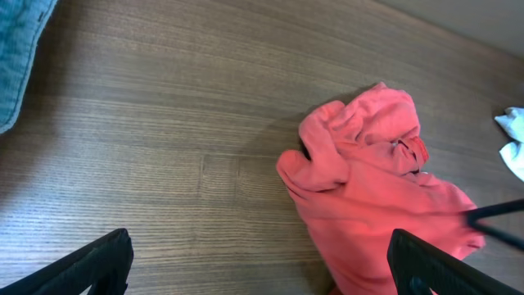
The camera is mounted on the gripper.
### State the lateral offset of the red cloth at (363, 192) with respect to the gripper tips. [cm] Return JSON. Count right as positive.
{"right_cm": 9.4}

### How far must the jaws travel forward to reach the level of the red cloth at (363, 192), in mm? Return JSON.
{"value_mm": 132}

